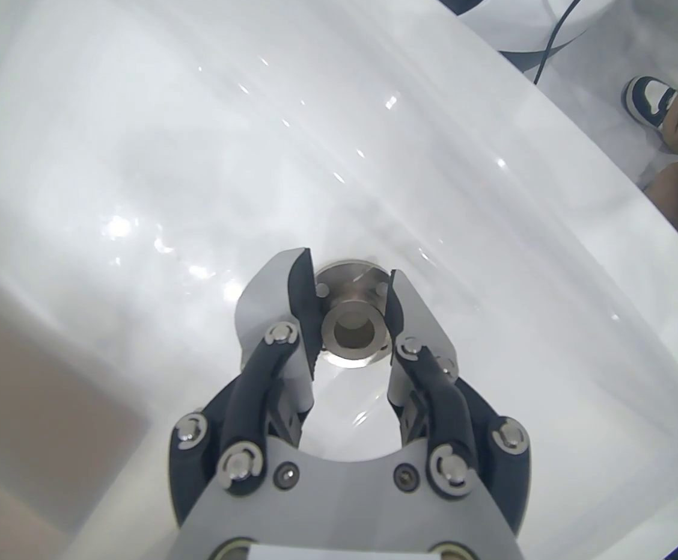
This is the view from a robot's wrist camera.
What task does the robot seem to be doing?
Gripping a metal flanged part

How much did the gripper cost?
The photo can't show what the gripper cost, so I can't tell.

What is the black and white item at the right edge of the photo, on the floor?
A shoe

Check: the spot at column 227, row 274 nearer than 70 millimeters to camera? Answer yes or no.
no

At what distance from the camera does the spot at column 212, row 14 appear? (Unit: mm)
111 millimeters

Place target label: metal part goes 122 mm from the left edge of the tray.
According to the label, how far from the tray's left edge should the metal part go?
The label says it should go 122 mm from the tray's left edge.

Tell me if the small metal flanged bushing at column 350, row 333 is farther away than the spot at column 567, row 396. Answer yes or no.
no

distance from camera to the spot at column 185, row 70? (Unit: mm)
118 millimeters

